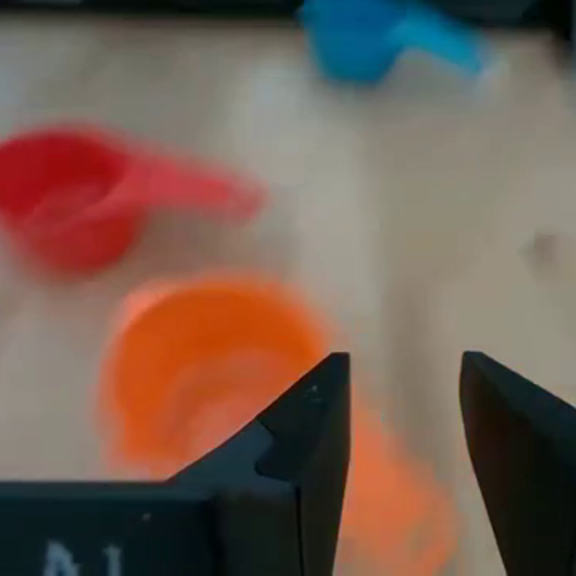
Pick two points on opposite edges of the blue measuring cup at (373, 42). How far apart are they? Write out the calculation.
Actual size ≈ 12.9 cm
Endpoints: (309, 42), (479, 42)
Apparent size = 479 − 309 = 170 px
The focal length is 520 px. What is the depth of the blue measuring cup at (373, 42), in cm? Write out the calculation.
Distance = focal length × actual size / apparent size = 520 × 12.9 / 170 = 39.5 cm
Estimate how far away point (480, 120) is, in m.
0.386
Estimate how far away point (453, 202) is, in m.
0.329
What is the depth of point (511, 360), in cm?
26.1
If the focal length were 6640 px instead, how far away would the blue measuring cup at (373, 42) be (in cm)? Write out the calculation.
Distance = focal length × actual size / apparent size = 6640 × 12.9 / 170 = 503.9 cm
